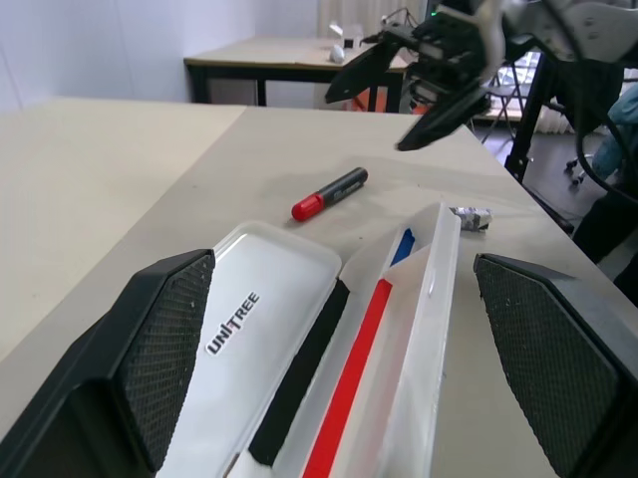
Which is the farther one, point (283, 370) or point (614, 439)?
point (283, 370)

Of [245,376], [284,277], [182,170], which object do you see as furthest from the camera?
[182,170]

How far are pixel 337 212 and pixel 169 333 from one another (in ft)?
1.018

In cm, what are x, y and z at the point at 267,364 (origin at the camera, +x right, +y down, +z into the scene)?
(-2.7, 6.6, 20.8)

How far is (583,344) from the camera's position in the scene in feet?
0.208

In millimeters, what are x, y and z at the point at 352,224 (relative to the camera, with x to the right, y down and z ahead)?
(31, -14, 359)

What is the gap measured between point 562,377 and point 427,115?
0.803ft

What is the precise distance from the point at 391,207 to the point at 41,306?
0.980ft

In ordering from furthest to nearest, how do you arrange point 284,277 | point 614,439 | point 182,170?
1. point 182,170
2. point 284,277
3. point 614,439

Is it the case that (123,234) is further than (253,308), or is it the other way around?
(123,234)

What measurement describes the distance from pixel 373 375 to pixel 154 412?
114 mm

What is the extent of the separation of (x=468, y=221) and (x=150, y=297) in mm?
333

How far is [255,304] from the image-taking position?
9.85 inches

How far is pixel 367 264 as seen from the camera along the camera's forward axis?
10.99 inches

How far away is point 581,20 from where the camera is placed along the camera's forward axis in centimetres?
27.5

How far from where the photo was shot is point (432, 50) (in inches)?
11.28

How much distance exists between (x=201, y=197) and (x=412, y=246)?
232 millimetres

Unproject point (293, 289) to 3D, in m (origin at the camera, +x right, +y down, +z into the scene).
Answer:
(-0.017, 0.033, 0.265)

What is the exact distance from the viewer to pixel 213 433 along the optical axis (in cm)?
17.5

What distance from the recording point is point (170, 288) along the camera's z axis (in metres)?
0.075

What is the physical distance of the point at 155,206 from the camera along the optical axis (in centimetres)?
37.1

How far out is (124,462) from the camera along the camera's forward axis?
0.203ft

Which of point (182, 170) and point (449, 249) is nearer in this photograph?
point (449, 249)
